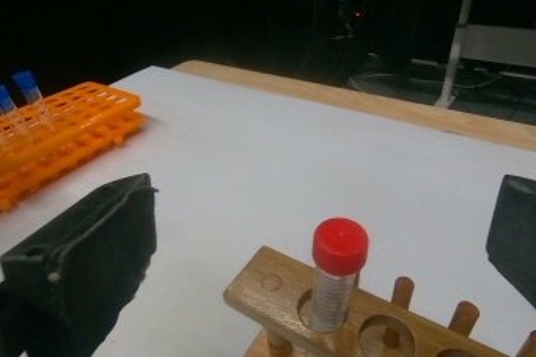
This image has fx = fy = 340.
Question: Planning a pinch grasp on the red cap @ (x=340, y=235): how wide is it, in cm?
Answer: Roughly 1.9 cm

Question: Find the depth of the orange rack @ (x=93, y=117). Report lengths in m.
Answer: Roughly 0.405 m

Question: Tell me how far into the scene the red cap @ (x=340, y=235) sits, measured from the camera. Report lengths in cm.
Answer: Roughly 12.8 cm

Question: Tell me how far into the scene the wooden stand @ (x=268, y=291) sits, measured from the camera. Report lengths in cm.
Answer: Roughly 16.2 cm

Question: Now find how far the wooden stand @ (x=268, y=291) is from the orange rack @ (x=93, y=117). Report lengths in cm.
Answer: Roughly 34.9 cm

